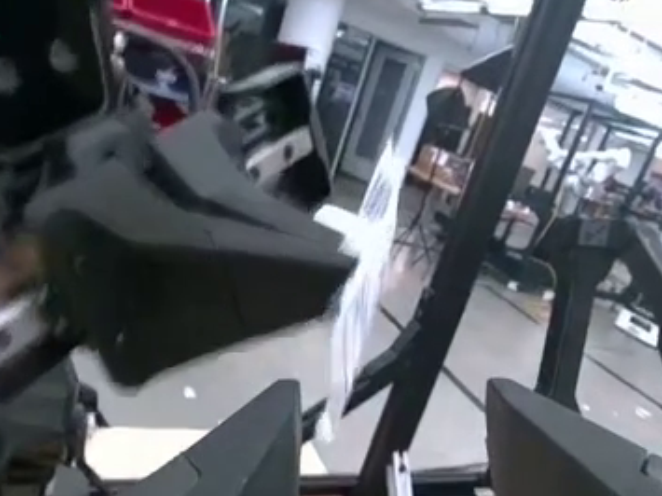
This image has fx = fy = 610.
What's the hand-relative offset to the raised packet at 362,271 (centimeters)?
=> The fingertips need to go 0.6 centimeters to the left, 1.6 centimeters up and 3.5 centimeters forward.
